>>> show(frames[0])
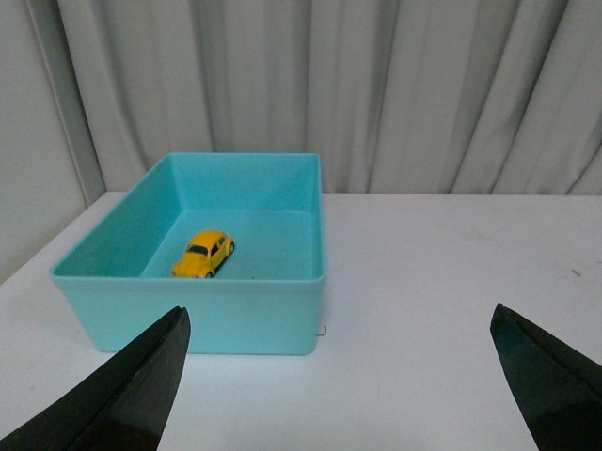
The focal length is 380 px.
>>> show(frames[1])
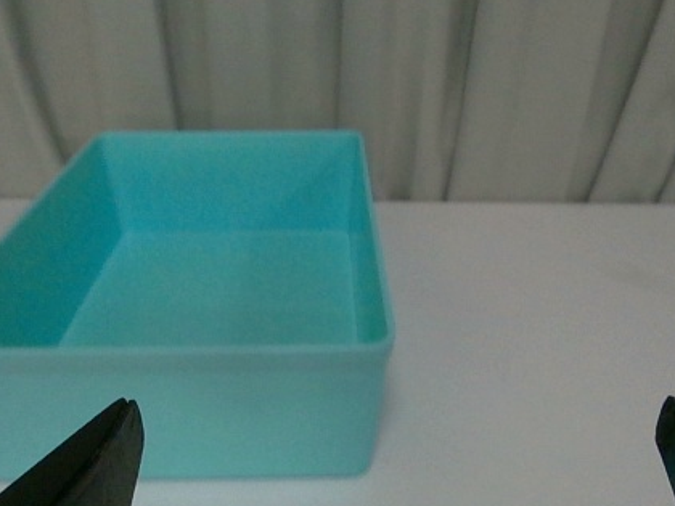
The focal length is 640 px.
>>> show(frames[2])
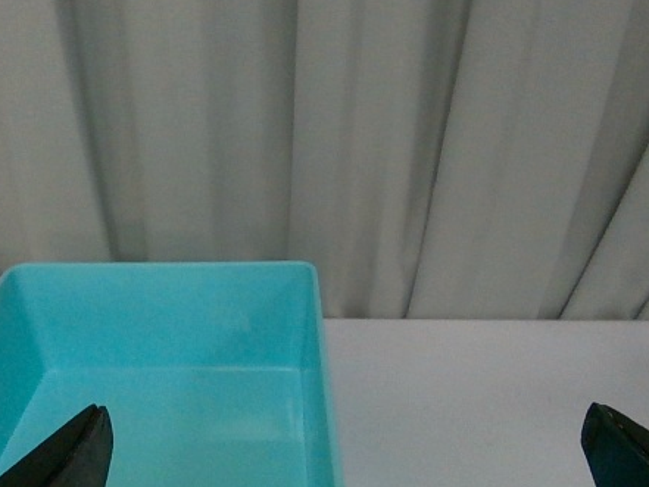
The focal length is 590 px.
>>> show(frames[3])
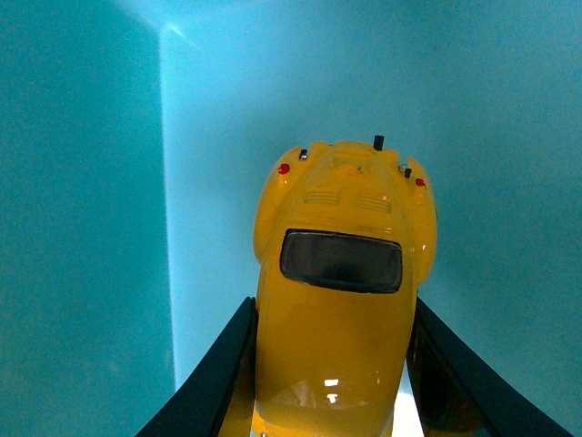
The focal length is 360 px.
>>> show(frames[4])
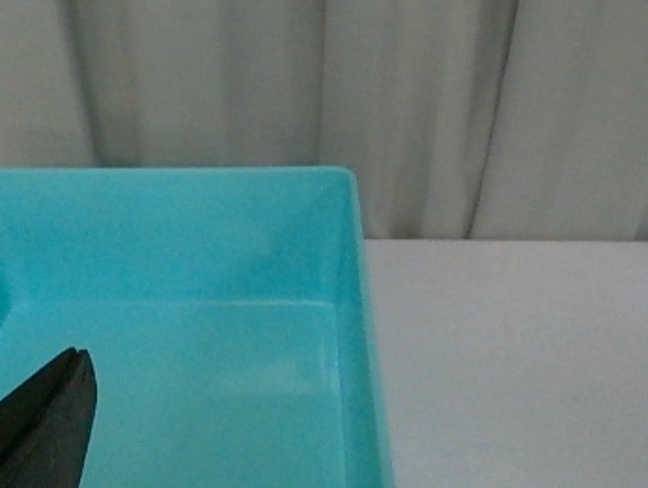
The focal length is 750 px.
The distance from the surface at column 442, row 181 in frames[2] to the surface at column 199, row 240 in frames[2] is 21.4 cm.
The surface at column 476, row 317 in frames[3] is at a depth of 13.8 cm.
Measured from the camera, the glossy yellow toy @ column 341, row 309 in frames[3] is 7.6 cm away.
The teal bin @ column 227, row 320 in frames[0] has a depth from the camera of 35.3 cm.
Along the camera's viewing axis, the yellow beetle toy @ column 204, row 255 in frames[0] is 46.1 cm out.
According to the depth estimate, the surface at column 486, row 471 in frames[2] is 41.5 cm from the camera.
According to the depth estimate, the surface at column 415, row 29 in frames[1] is 58.0 cm from the camera.
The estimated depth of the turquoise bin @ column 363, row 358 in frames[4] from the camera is 34.6 cm.
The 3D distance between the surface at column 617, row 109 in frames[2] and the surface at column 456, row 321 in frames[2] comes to 22.9 cm.
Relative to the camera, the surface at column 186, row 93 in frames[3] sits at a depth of 18.0 cm.
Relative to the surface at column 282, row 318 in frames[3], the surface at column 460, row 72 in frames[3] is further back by 6.9 cm.
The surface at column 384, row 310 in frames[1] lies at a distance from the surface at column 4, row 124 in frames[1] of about 47.2 cm.
